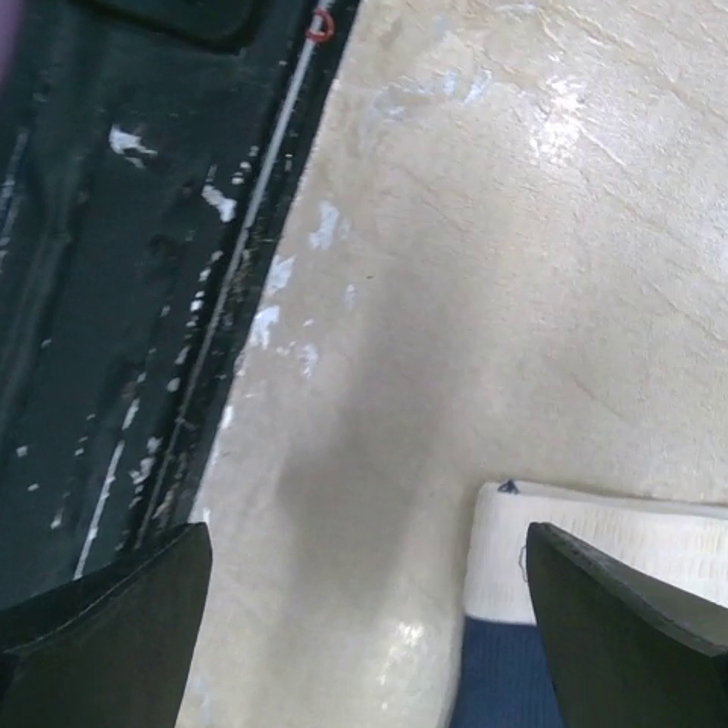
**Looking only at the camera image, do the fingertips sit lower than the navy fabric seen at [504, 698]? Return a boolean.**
False

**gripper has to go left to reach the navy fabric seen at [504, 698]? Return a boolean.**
False

